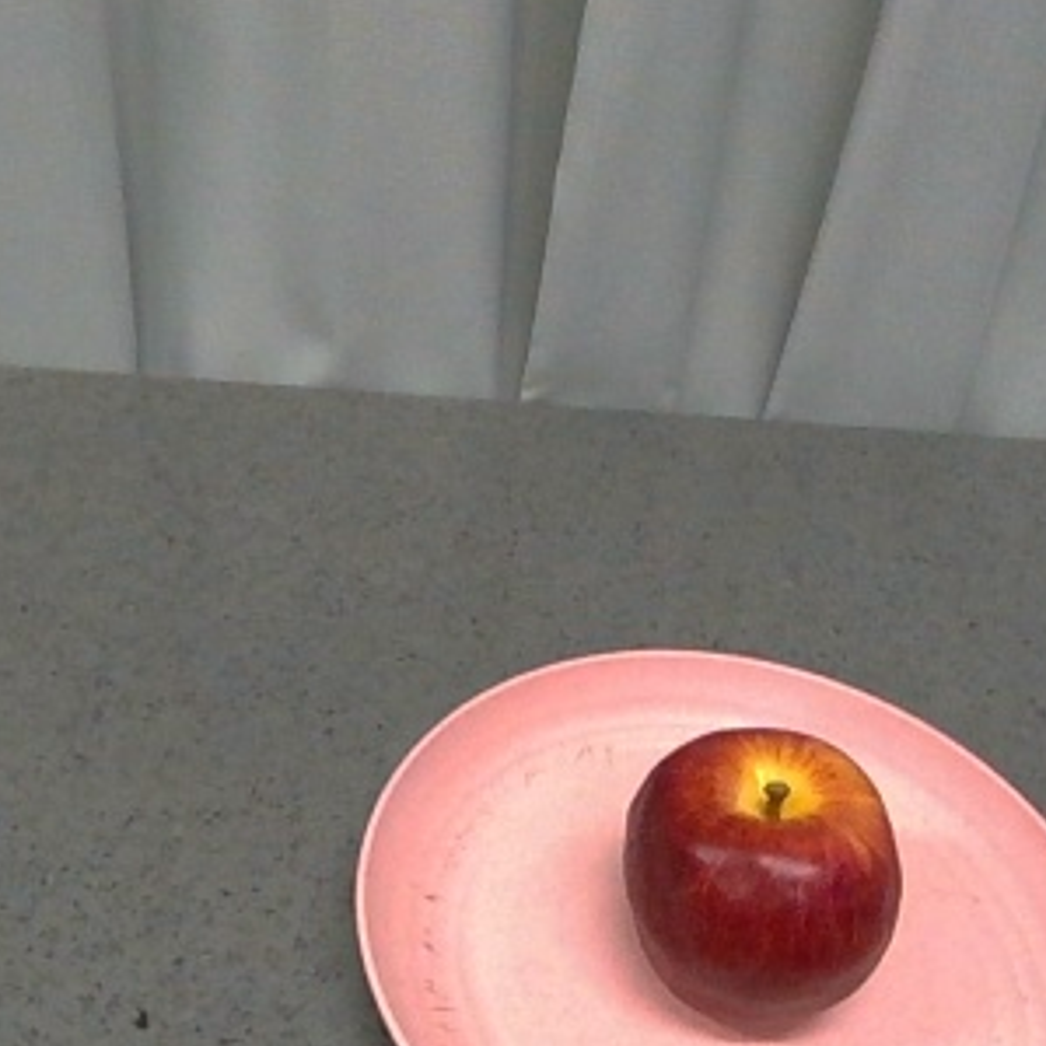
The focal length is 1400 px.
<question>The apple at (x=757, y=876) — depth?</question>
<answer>approx. 36.9 centimetres</answer>
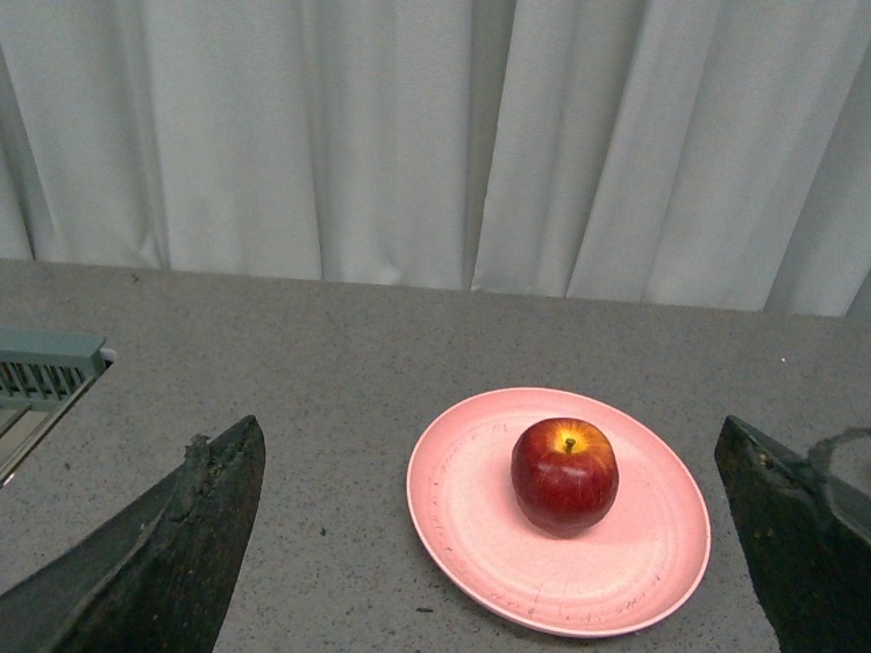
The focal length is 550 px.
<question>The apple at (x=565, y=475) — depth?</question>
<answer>approx. 36.7 centimetres</answer>
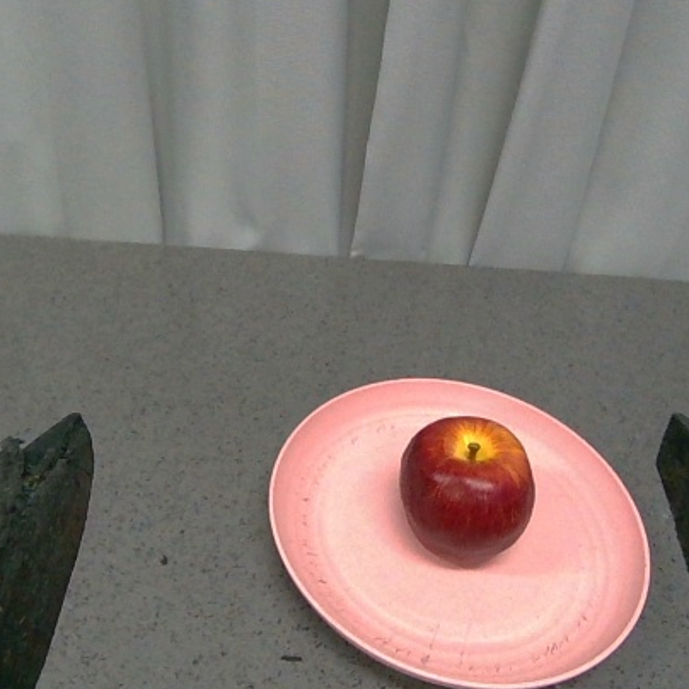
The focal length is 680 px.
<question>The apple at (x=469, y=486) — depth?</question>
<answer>approx. 36.7 centimetres</answer>
